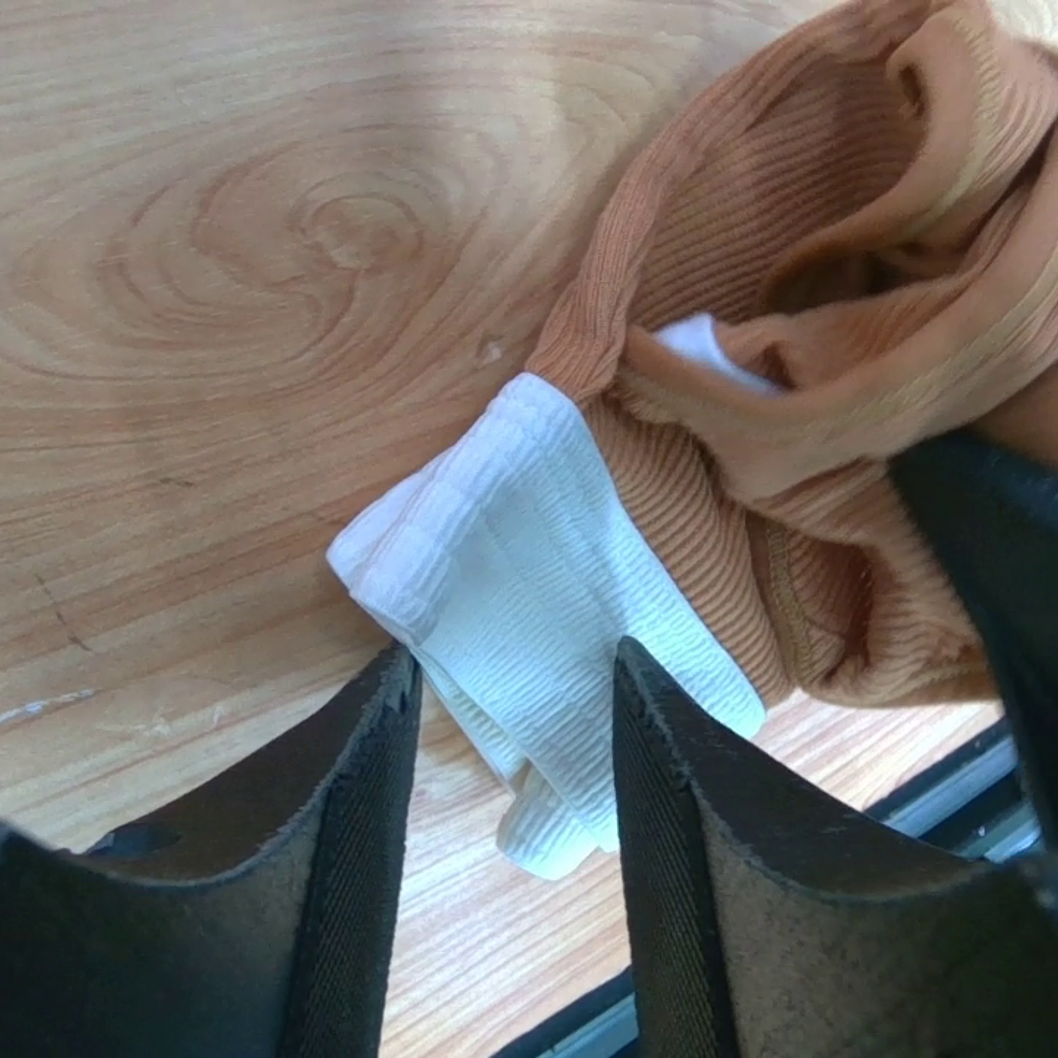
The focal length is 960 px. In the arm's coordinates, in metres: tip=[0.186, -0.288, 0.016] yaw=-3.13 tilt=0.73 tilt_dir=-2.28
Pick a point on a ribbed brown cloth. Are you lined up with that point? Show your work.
Ribbed brown cloth: pixel (761, 222)
Where the gripper would land if lowered vertically: (512, 659)
Offset right in the picture ~ 0.036 m
Offset up in the picture ~ 0.065 m
Picture right, in the arm's axes = (cos(yaw), sin(yaw)) = (cos(-3.13), sin(-3.13)) = (-1.000, -0.012)
Picture up, in the arm's axes = (-sin(yaw), cos(yaw)) = (0.012, -1.000)
Move = offset right * picture right + offset up * picture up = 0.036 * (-1.000, -0.012) + 0.065 * (0.012, -1.000) = (-0.035, -0.065) m
Target = tip + move = (0.186, -0.288) + (-0.035, -0.065) = (0.151, -0.353) m
Length of the move = sqrt((-0.035)**2 + (-0.065)**2) = 0.074 m
Lined up (within 0.02 m)? 0.074 >= 0.02, so no
